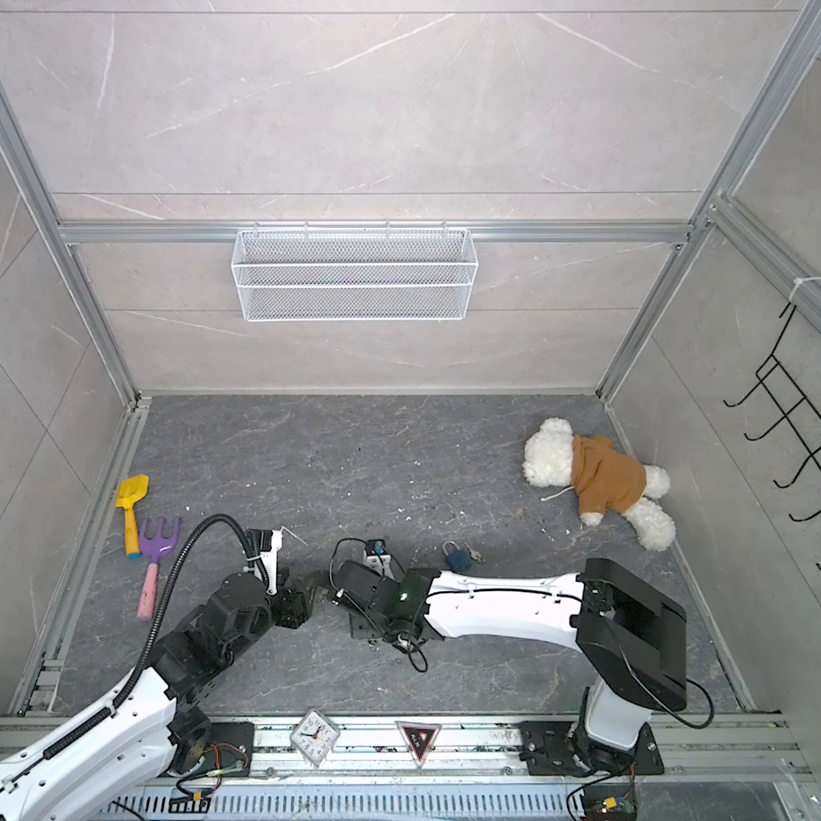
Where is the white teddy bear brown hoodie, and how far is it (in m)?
(603, 478), 0.978 m
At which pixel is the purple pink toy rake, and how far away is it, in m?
(161, 545), 0.957 m
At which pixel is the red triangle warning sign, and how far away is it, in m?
(419, 737), 0.754 m
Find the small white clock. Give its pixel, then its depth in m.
(315, 737), 0.747 m
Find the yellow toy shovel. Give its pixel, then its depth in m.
(133, 490), 1.033 m
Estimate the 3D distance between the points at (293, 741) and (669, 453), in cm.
94.2
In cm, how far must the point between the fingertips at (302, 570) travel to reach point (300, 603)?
9.2
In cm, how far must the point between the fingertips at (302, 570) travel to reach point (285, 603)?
10.6
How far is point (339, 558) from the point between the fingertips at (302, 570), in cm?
15.6
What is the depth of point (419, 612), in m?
0.584
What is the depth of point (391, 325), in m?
1.119
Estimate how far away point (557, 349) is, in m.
1.179
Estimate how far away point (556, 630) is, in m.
0.483
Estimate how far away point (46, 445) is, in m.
0.935
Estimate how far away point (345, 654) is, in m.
0.843
